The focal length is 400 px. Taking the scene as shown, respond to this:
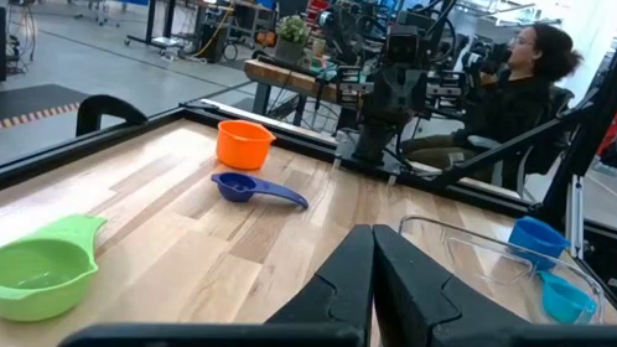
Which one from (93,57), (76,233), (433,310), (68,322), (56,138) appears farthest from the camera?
(93,57)

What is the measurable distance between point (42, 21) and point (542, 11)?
6221mm

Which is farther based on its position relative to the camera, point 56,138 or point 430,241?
point 56,138

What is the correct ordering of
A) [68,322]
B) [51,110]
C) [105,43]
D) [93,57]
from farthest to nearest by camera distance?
1. [105,43]
2. [93,57]
3. [51,110]
4. [68,322]

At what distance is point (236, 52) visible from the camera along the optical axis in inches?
235.32

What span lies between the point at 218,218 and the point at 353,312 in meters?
0.440

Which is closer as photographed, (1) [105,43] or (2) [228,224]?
(2) [228,224]

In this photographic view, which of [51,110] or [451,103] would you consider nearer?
[451,103]

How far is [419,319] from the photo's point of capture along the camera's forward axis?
0.208 feet

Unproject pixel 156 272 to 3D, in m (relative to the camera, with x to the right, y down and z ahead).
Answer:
(-0.136, 0.089, 0.371)

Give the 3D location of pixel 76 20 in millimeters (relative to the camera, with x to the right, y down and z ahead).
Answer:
(-3137, -2076, 5646)

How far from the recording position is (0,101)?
9.650 ft

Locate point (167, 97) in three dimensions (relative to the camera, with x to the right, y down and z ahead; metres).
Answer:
(-1.313, -0.717, 3.875)

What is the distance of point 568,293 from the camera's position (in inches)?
17.77

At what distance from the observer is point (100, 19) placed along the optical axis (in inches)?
229.88

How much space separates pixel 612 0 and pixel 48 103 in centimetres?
546.2

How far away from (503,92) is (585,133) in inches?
53.50

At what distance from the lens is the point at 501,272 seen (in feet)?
1.718

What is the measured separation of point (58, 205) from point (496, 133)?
2.002 m

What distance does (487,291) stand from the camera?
472 millimetres

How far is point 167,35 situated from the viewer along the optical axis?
5.531 m

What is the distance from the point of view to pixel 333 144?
32.39 inches
